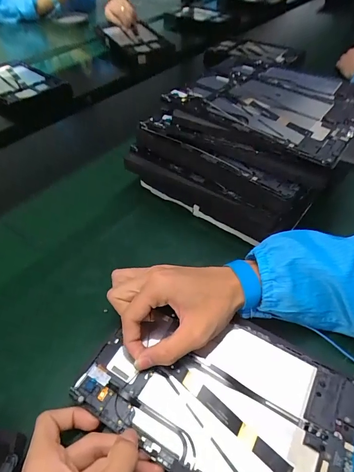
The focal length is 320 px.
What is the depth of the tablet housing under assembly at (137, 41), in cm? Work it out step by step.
Edge pixels: (99, 30), (174, 49)
Actual span ≈ 23.3 cm
Span in pixels = √((174 - 99)² + (49 - 30)²) = 77 px
Depth = focal length × actual span / span in pixels = 320 × 23.3 / 77 = 96.8 cm
